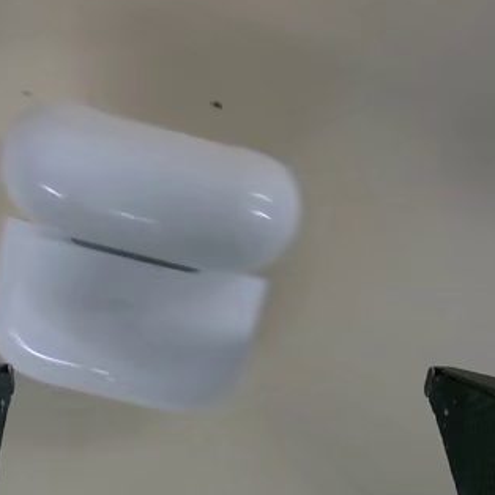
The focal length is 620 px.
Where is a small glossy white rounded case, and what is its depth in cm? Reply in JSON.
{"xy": [126, 297], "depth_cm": 11.0}
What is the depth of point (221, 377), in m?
0.111
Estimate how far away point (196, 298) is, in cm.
11.0
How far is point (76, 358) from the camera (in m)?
0.110
